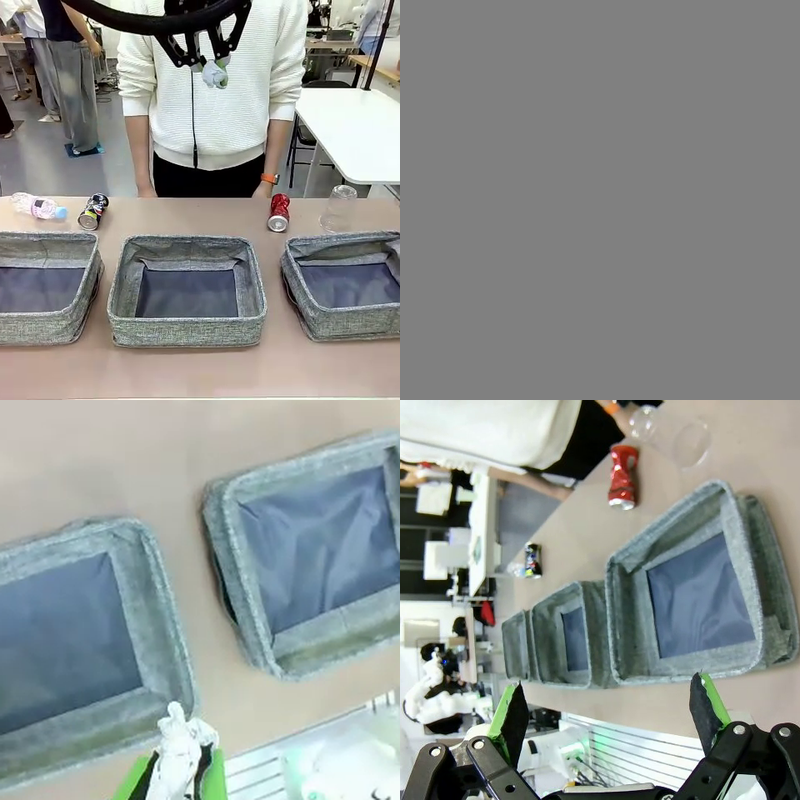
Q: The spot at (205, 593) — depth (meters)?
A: 0.600
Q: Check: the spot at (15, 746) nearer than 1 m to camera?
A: Yes
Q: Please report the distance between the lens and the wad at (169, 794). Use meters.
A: 0.131
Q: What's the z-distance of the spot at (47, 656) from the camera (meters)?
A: 0.549
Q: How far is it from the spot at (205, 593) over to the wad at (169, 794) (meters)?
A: 0.473
